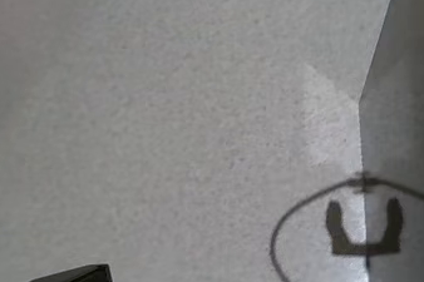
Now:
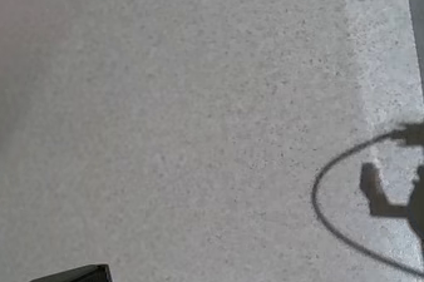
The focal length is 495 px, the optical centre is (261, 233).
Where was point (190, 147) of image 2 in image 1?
[145, 205]
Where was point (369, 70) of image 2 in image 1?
[319, 161]
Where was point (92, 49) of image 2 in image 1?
[62, 99]
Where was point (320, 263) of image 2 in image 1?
out of view
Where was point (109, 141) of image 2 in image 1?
[67, 188]
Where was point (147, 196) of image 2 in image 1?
[98, 246]
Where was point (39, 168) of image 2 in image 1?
out of view
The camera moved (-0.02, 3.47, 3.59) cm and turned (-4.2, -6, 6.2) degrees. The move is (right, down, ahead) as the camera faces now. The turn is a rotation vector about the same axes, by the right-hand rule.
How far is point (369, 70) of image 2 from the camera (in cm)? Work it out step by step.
In image 1: (319, 161)
Lens distortion: small
Without the rotation = (319, 161) rotated by (4.2, 6, -6.2) degrees = (363, 113)
Parallax in y = 113 - 70 = 43 px
Pixels from centre = 113 - 233 = -120 px
Depth = (focal length * move down - pixels from centre * move ahead) / parallax = (495 * 3.47 - (-120) * 3.59) / 43 = (1717.65 - (-430.8)) / 43 = 2148.45 / 43 = 50.0 cm
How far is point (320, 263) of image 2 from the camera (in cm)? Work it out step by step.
In image 1: out of view, so can't triangulate
Estimated depth: about 53.3 cm
